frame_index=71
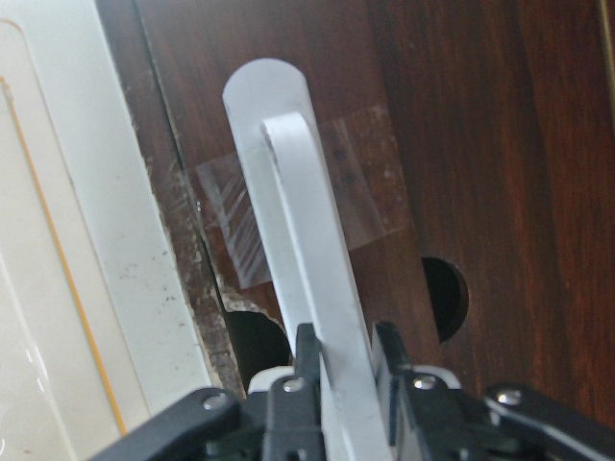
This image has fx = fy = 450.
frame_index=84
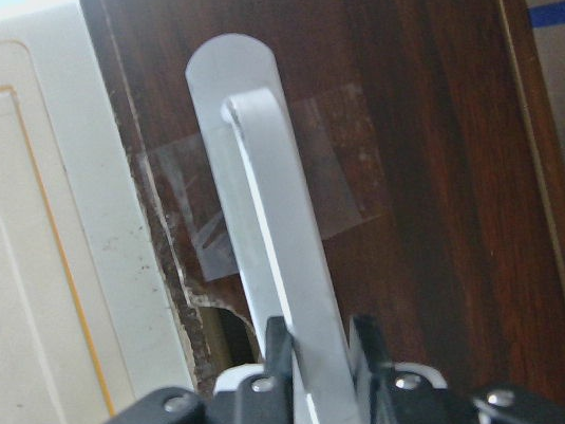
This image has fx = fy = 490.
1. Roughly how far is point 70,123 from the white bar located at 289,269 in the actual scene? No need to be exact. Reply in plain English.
Just about 142 mm.
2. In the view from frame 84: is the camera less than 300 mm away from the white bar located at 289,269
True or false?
true
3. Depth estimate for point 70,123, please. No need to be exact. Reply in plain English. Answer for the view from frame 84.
That's 224 mm.
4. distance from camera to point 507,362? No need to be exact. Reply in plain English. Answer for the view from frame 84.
Approximately 249 mm.
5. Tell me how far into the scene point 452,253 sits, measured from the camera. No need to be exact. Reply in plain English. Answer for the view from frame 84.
243 mm.
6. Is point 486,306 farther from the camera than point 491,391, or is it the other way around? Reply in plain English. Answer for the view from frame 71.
The more distant is point 486,306.
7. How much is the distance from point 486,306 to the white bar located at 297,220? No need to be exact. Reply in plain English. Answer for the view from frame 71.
Straight line: 103 mm.
